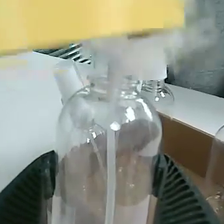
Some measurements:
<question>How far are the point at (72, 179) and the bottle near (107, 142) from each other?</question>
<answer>23 millimetres</answer>
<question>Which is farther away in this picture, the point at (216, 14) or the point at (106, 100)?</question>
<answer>the point at (216, 14)</answer>
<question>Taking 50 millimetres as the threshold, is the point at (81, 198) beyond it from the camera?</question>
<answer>yes</answer>
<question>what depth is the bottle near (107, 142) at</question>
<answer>116 millimetres</answer>
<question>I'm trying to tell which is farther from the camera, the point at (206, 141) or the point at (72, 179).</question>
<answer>the point at (206, 141)</answer>
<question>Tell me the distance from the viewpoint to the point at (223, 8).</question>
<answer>419 millimetres</answer>
